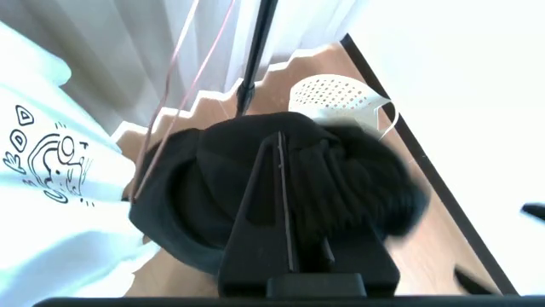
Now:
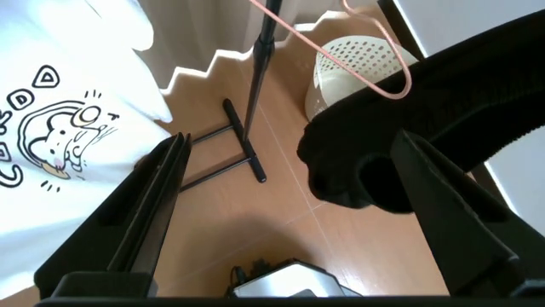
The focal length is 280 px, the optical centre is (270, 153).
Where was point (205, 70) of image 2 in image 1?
[189, 109]
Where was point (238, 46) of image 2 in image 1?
[220, 87]
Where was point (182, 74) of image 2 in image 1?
[164, 112]
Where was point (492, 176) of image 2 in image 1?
[456, 195]
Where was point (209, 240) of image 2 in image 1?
[194, 274]
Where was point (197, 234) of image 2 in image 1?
[181, 269]
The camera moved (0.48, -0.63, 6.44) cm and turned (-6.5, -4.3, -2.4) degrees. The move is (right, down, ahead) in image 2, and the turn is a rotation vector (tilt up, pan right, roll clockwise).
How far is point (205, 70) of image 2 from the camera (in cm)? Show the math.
Match in image 1: (189, 109)
Lens distortion: small
Corrected for the turn = (189, 109) rotated by (6.5, 4.3, 2.4) degrees = (212, 74)
Parallax in x = 212 - 205 = 7 px, too small to triangulate
Estimated depth ≈ 126.4 cm
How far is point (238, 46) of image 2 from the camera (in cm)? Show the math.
Match in image 1: (220, 87)
Lens distortion: small
Corrected for the turn = (220, 87) rotated by (6.5, 4.3, 2.4) degrees = (244, 52)
Parallax in x = 244 - 238 = 6 px, too small to triangulate
Estimated depth ≈ 123.2 cm
